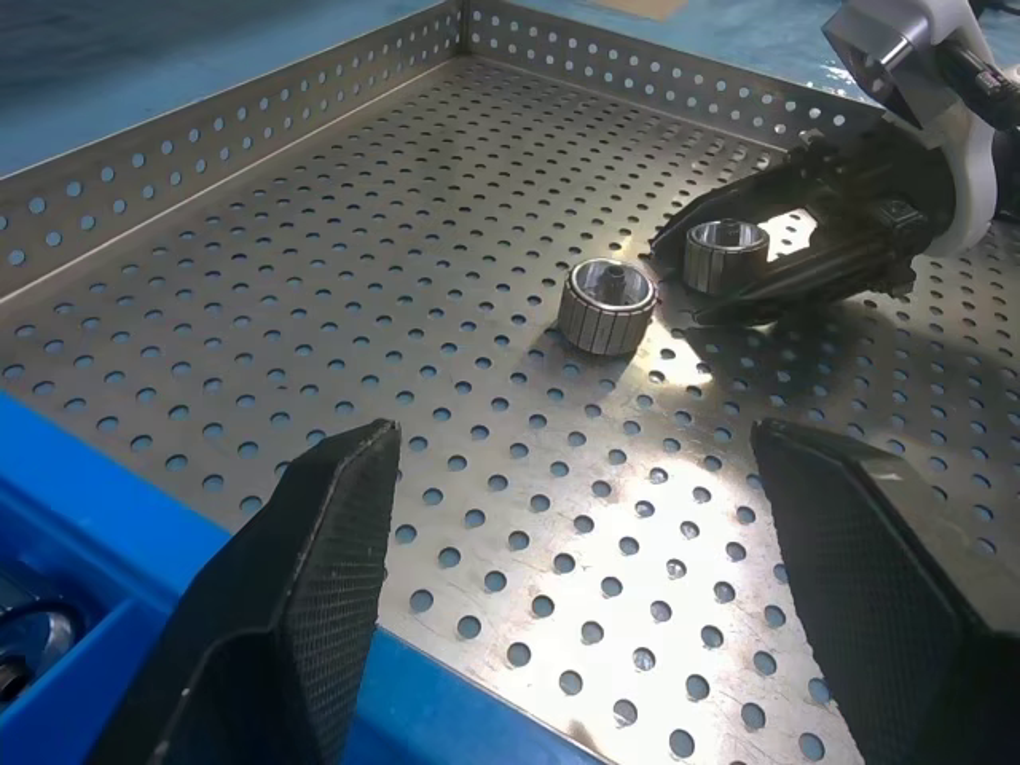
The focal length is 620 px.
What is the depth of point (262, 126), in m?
0.317
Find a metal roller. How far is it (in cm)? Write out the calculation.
Pixel: (608, 303)
Edge pixels: (592, 353), (619, 261)
Size in the image = √((619 − 592)² + (353 − 261)²) = 96 px
Physical size ≈ 3.6 cm
Distance = focal length × physical size ÷ size in the image = 620 × 3.6 ÷ 96 = 23.2 cm
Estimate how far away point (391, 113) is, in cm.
37.4
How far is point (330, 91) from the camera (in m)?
0.350
